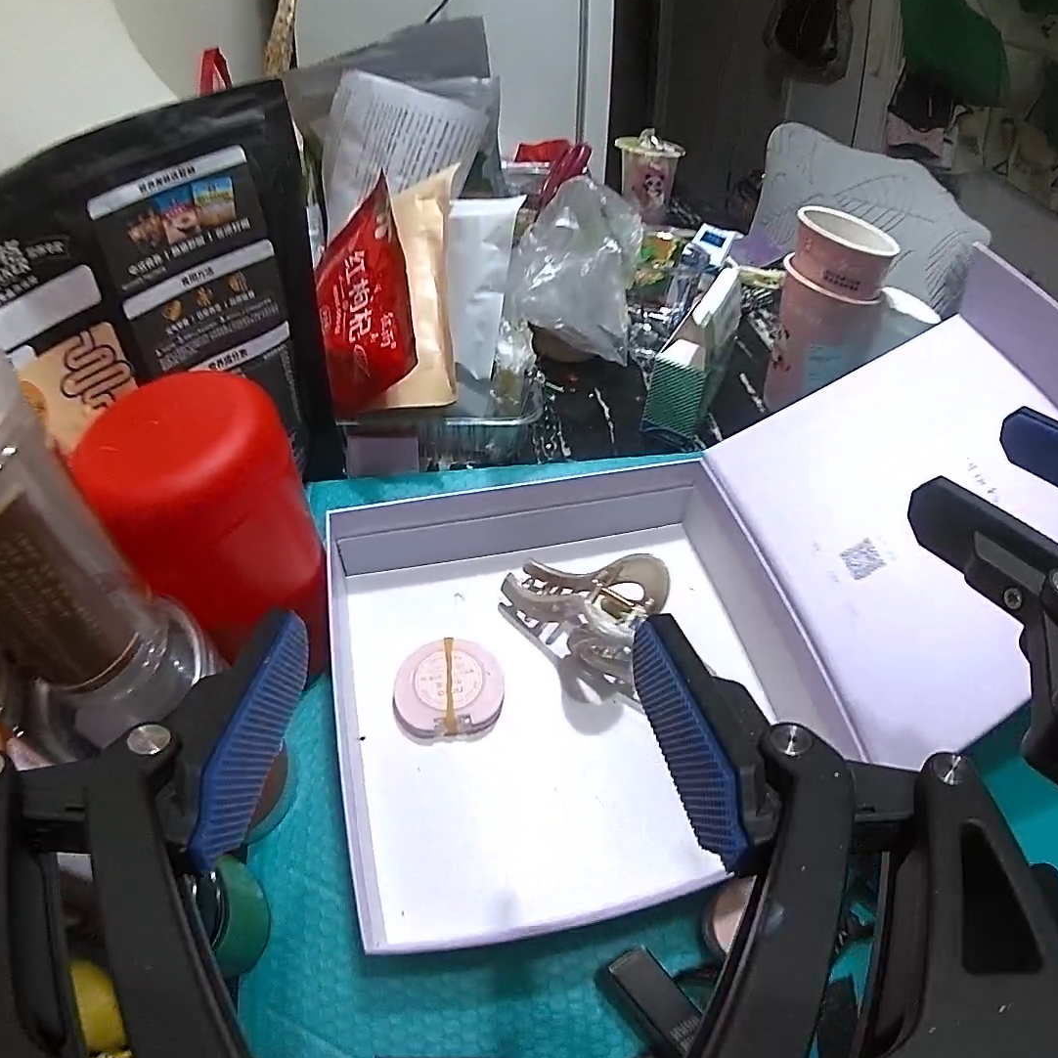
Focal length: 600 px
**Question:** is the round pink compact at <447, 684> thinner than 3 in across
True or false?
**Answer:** true

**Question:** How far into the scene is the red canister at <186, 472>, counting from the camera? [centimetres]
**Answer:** The camera is 20.9 cm from the red canister at <186, 472>.

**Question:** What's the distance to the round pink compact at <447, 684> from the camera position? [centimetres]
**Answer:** 28.2 cm.

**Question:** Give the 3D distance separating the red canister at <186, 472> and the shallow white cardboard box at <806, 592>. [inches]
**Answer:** approx 11.2 in

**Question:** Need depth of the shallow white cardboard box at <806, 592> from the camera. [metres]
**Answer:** 0.257 m from the camera.

